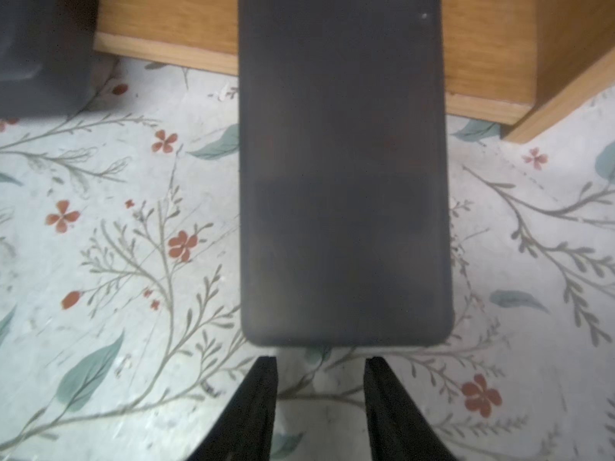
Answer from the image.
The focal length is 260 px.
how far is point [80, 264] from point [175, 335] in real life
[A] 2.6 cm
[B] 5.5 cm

B

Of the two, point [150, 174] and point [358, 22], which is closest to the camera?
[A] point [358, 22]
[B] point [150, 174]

A

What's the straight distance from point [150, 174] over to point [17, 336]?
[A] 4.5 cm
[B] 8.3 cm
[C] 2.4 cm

B

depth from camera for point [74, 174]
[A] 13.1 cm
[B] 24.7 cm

A

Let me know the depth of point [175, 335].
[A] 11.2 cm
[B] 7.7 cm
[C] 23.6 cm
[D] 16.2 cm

A

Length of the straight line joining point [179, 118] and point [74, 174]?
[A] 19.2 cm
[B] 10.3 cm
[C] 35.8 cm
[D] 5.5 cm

D

